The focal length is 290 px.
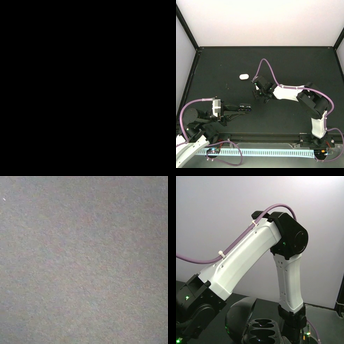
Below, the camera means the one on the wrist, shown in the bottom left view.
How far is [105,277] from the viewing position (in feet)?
0.44

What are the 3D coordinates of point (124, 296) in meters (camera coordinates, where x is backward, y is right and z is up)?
(-0.130, 0.018, -0.017)

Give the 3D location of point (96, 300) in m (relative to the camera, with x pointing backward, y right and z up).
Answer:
(-0.136, 0.006, -0.019)

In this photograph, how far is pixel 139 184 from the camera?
0.434ft

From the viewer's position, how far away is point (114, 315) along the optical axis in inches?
5.16

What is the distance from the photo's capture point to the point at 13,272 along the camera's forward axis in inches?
6.22

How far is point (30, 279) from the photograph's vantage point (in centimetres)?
15.3

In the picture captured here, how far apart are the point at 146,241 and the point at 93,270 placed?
29mm

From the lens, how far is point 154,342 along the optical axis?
0.400ft

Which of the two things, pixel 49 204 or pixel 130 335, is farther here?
pixel 49 204

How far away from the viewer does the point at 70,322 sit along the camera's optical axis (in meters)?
0.14

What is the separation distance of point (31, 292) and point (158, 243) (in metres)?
0.07

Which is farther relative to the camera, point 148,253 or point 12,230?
point 12,230

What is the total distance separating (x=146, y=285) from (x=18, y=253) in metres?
0.07

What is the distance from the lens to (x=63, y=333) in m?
0.14

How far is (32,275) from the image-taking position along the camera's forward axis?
15.3cm

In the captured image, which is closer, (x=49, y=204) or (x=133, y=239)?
(x=133, y=239)

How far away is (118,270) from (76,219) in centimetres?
3.4

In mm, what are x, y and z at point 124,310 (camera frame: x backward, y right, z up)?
(-129, 18, -22)

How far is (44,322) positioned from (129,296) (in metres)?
0.04

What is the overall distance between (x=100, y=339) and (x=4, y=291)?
5.7cm
